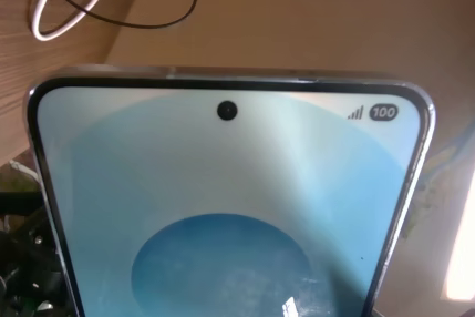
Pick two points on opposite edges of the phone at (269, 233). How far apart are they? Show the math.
Real size ~ 7.0 cm
Edges: (55, 230), (397, 236)
Size in pixels = sqrt((397 - 55)**2 + (236 - 230)**2) = 342 px
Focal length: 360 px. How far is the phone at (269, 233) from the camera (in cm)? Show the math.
Depth = focal length * real size / size in pixels = 360 * 7.0 / 342 = 7.4 cm
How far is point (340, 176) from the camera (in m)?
0.067
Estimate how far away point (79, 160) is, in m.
0.067
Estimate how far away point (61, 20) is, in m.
0.535
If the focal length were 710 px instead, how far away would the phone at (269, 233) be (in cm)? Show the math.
Depth = focal length * real size / size in pixels = 710 * 7.0 / 342 = 14.5 cm
